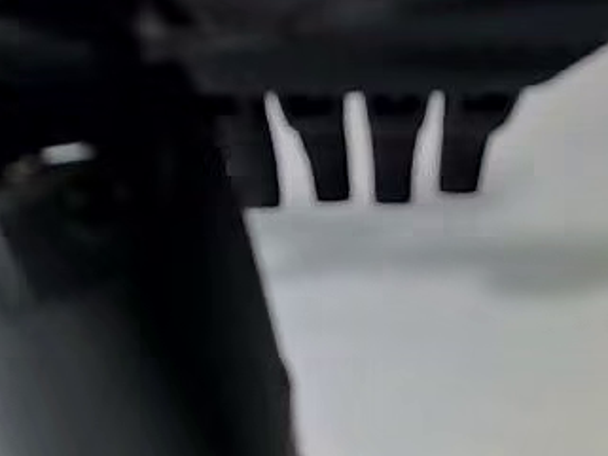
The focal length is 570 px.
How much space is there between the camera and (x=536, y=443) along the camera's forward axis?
500mm

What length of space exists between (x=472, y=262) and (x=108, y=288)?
0.380 m

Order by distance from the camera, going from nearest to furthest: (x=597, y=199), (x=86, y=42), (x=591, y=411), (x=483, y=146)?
1. (x=86, y=42)
2. (x=483, y=146)
3. (x=597, y=199)
4. (x=591, y=411)

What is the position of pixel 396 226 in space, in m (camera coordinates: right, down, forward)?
(0.066, -0.001, 0.397)

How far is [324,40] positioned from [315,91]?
0.039ft

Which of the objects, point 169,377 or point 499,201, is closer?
point 169,377

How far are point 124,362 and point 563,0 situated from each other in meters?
0.058

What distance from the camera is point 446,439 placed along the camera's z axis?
49.6 cm

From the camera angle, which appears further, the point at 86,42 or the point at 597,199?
the point at 597,199

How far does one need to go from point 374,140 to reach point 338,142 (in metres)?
0.013

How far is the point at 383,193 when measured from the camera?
0.178 metres

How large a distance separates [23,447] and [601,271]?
43.3 cm

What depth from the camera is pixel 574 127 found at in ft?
1.183

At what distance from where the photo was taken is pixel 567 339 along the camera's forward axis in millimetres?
444

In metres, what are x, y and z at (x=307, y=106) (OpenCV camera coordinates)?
(0.001, -0.027, 0.128)

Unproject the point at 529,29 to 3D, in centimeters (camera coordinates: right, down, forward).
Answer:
(2.4, -2.1, 5.8)

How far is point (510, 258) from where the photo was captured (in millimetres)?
408

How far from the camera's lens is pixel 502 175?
377 mm

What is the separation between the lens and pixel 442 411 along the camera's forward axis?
1.574 feet

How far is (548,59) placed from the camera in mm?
64

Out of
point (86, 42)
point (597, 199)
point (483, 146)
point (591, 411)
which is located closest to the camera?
point (86, 42)

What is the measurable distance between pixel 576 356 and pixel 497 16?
46.7cm

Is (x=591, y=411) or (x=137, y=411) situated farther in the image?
(x=591, y=411)
